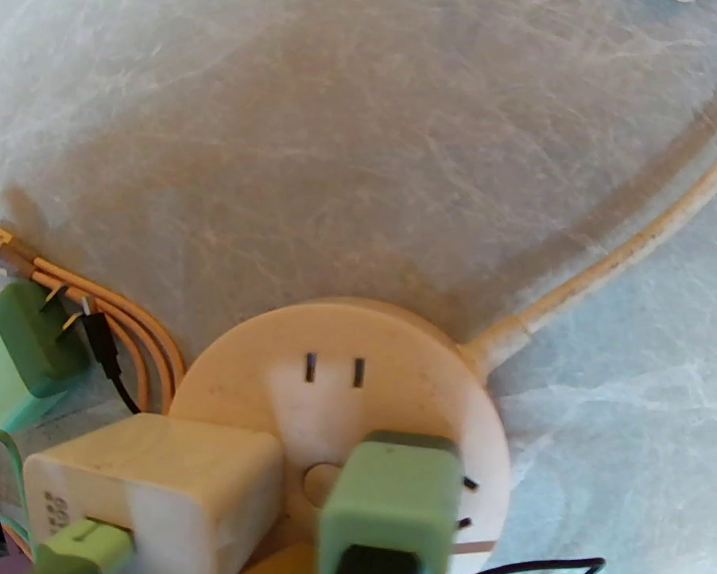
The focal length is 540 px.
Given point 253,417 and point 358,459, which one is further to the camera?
point 253,417

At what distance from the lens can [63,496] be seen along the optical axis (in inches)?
3.57

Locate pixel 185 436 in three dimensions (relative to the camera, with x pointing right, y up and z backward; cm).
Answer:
(-4.0, -3.4, -11.7)

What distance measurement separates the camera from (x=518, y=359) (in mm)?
161

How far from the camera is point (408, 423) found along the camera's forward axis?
12.3 cm

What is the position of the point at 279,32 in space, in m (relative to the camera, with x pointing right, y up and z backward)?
(-0.027, 0.090, -0.169)

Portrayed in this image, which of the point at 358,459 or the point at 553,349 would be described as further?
the point at 553,349

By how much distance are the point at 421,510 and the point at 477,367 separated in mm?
72

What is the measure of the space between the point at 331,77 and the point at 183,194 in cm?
6.3

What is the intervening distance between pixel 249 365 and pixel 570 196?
10.9 cm

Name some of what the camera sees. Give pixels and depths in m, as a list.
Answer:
- round cream socket (323, 364): 0.125 m
- white charger (164, 499): 0.088 m
- bench (323, 133): 0.167 m

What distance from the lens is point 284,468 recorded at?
0.412 ft

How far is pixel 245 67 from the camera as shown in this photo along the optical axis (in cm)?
17.1

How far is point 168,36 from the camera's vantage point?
17.4cm

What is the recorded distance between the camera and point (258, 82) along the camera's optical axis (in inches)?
6.69

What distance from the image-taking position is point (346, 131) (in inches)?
6.56

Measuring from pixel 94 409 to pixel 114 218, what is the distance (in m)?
0.07
